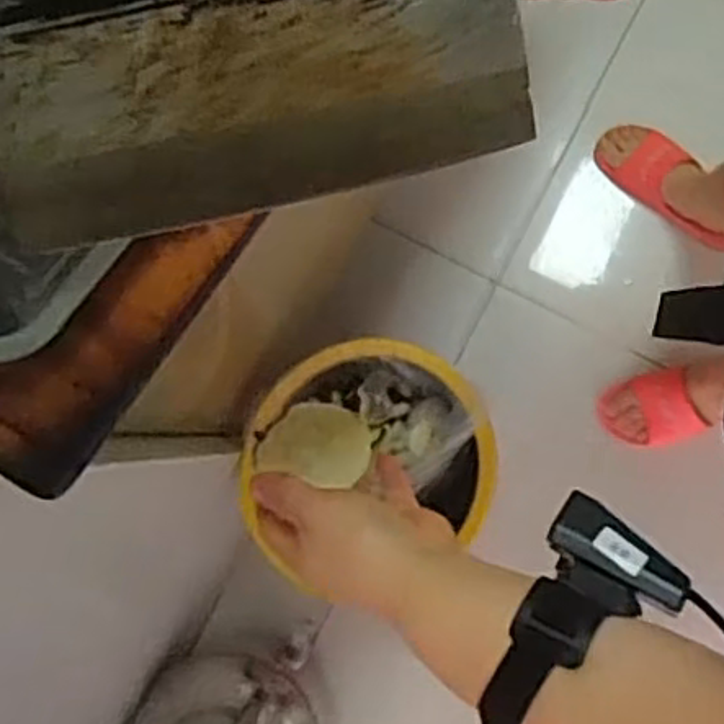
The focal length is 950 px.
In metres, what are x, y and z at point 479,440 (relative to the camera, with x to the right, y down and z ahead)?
(0.137, 0.084, 1.105)

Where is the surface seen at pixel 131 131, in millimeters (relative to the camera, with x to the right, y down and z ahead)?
(-74, -77, 321)

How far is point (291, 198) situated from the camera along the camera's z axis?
1.133 ft

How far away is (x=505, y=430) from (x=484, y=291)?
19.6 cm

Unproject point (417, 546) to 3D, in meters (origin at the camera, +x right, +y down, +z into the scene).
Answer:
(0.029, 0.084, 0.471)

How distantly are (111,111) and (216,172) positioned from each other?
3.9 cm

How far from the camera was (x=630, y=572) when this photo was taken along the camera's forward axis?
446 mm

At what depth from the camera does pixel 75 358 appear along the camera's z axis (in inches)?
21.73

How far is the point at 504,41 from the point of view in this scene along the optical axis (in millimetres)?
340

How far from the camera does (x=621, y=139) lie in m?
1.338

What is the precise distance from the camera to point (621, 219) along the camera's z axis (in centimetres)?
135.0

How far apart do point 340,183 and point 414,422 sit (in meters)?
0.854

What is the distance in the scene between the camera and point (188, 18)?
0.312m

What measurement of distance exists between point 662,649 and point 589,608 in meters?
0.039

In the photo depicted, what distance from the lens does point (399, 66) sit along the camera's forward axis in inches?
13.22

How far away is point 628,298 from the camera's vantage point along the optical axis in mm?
1356
